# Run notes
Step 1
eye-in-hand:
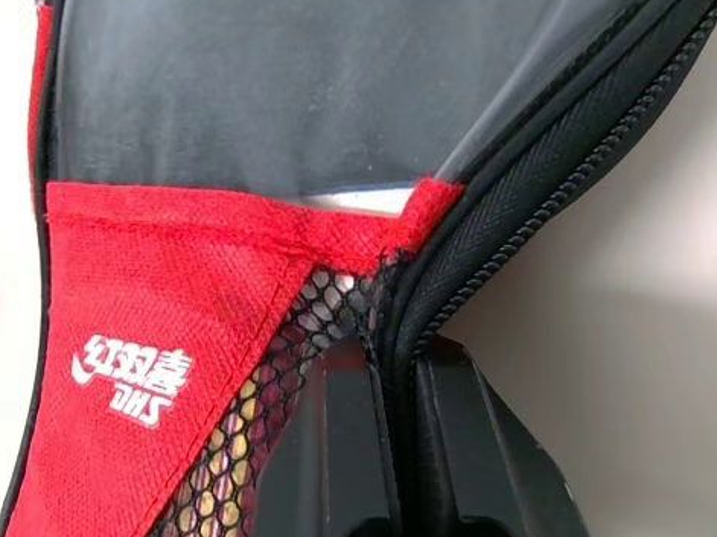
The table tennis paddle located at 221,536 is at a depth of 9 cm.
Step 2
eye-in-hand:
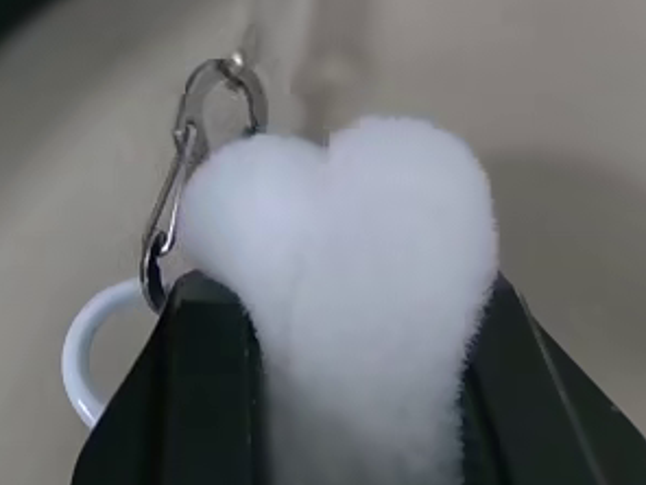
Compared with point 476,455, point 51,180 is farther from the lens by 6 cm.
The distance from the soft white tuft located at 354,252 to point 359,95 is 5 cm.
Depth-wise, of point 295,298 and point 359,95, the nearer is point 295,298.
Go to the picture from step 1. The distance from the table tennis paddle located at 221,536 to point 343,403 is 4 cm.
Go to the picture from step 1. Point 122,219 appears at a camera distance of 13 cm.
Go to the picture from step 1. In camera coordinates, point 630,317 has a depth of 10 cm.
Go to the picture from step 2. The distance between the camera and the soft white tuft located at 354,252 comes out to 7 cm.
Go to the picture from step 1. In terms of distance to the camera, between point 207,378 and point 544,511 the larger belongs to point 207,378.
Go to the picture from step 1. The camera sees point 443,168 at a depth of 9 cm.
